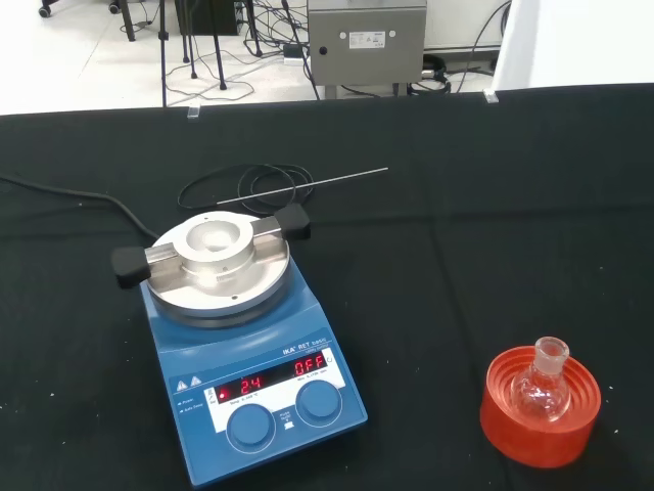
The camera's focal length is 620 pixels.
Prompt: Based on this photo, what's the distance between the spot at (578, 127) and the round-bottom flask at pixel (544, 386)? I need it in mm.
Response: Best guess: 577 mm.

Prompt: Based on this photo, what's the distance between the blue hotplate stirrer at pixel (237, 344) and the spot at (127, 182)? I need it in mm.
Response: Best guess: 413 mm.

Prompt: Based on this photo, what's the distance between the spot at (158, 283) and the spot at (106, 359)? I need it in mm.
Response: Best guess: 116 mm.

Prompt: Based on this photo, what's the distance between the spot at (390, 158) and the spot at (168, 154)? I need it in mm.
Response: Best guess: 334 mm.

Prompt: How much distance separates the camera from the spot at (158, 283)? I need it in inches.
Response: Roughly 23.2 in.

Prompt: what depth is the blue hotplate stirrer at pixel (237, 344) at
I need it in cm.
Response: Depth: 57.6 cm.

